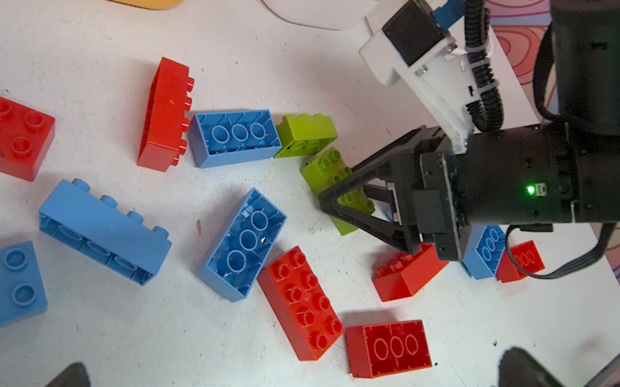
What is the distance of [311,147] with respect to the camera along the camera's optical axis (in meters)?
0.305

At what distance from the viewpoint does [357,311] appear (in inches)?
11.53

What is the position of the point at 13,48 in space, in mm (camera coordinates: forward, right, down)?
(199, -185, -85)

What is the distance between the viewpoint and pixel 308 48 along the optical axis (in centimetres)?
37.5

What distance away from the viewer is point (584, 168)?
208 mm

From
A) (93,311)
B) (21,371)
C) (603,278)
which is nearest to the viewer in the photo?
(21,371)

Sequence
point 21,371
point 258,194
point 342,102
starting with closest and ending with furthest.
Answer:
point 21,371, point 258,194, point 342,102

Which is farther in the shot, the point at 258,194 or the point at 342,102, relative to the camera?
the point at 342,102

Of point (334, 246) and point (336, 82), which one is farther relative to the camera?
point (336, 82)

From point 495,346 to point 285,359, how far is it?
0.243 meters

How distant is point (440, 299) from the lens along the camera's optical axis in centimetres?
35.8

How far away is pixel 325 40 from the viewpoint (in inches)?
15.64

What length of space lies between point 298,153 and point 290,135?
0.116 ft

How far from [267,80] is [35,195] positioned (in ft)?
0.672

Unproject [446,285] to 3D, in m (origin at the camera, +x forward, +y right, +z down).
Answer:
(0.370, 0.129, 0.083)

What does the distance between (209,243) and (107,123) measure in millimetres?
101

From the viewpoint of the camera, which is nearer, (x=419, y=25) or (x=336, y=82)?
(x=419, y=25)

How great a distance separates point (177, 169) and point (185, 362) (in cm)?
11.5

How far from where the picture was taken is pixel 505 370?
8.7 cm

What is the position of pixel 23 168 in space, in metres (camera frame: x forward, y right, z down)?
(0.172, -0.152, -0.012)

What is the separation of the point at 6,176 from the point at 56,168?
24 mm

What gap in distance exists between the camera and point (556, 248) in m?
0.537

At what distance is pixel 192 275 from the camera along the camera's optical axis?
0.730ft
